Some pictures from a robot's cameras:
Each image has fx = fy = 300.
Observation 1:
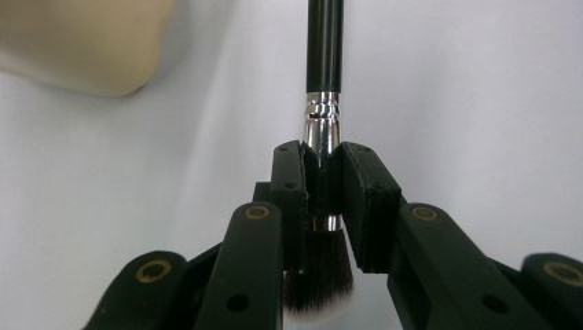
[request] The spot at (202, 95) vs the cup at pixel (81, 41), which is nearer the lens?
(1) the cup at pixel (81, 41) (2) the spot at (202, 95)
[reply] 1
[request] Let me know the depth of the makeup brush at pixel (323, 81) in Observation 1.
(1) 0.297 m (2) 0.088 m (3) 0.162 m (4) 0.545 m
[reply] 2
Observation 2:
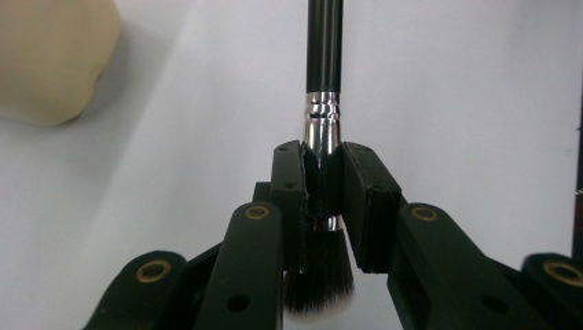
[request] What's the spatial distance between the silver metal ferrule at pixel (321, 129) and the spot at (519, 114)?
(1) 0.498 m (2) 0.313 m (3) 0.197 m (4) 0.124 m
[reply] 3
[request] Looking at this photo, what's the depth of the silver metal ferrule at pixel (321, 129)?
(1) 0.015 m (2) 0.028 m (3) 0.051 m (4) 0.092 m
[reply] 4
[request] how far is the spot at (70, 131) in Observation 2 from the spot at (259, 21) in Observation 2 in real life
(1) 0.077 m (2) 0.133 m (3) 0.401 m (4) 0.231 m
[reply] 2
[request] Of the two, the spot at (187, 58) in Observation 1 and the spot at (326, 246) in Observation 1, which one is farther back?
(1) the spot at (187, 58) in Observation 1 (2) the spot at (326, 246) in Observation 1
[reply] 1
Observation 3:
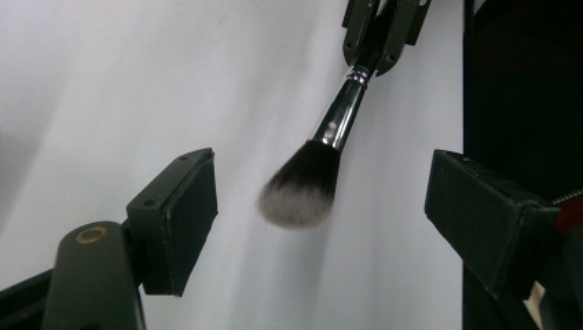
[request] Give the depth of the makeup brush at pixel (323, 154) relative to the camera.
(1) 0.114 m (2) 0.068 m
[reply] 1
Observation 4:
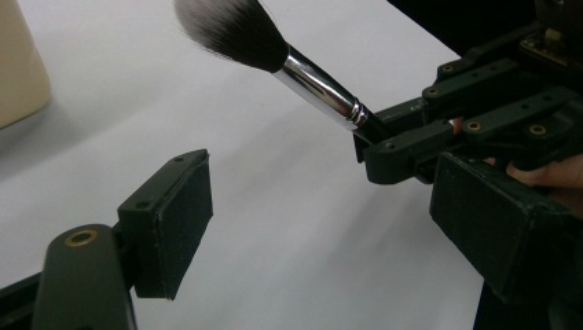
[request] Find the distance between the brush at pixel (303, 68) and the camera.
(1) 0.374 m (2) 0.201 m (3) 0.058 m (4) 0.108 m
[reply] 4
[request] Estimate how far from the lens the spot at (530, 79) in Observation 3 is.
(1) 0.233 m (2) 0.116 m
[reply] 1
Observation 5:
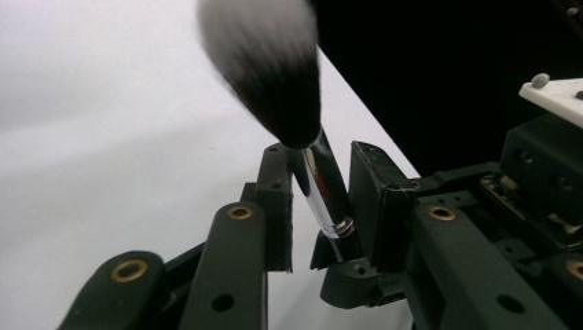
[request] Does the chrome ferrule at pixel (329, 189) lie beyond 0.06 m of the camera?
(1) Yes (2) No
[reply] 1
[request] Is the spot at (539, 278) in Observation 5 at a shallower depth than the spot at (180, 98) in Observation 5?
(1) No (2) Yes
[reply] 2
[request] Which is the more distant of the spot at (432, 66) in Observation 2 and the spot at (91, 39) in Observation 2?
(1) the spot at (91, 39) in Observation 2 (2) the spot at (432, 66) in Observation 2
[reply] 2
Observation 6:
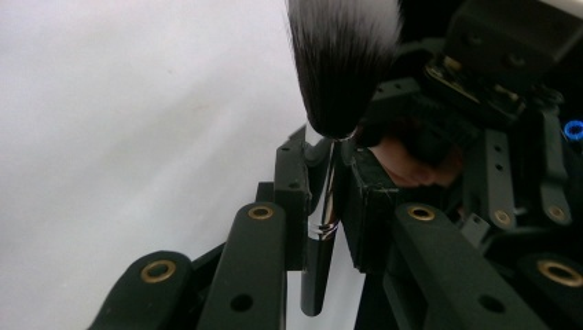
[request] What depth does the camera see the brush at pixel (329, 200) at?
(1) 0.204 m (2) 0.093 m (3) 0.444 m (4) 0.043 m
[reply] 2
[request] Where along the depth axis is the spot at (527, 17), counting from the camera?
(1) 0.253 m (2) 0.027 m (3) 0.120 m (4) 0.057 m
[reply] 3
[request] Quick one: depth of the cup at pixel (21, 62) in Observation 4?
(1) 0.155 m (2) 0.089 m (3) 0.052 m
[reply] 1
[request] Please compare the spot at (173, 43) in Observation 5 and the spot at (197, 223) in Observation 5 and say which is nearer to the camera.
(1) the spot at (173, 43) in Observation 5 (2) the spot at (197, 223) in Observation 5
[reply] 2
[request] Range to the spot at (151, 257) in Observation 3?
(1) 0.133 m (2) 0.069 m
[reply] 2
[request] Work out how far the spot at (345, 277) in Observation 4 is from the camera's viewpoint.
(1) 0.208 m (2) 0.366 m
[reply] 1
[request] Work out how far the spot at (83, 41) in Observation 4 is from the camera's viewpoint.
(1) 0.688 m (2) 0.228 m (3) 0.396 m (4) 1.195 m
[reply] 2
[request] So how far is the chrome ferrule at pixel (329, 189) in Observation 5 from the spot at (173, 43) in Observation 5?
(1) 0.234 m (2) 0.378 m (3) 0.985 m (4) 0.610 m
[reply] 1
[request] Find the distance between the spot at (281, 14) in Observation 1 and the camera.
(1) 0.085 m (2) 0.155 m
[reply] 2
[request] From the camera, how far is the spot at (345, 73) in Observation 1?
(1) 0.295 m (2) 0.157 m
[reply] 2
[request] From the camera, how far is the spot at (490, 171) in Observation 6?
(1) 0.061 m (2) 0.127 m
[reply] 2
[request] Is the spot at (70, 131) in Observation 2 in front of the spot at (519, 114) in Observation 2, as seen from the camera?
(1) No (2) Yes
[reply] 2
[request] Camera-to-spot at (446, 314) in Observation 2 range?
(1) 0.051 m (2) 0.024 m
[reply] 1
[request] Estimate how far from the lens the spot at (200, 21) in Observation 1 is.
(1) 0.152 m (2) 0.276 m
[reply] 1
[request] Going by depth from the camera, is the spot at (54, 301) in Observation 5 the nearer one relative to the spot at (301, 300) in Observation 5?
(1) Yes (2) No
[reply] 1
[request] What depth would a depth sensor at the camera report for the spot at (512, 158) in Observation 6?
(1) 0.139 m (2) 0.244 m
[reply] 1
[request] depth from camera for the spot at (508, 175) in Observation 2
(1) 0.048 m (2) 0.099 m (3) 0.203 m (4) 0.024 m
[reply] 3
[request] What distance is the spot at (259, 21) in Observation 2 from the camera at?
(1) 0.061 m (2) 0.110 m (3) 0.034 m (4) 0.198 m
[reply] 4
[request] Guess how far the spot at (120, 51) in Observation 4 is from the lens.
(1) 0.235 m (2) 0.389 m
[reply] 1
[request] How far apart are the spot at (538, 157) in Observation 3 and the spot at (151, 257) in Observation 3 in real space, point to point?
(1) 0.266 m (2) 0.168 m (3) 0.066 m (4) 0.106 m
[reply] 1
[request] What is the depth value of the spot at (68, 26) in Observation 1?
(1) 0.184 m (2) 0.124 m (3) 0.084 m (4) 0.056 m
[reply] 3
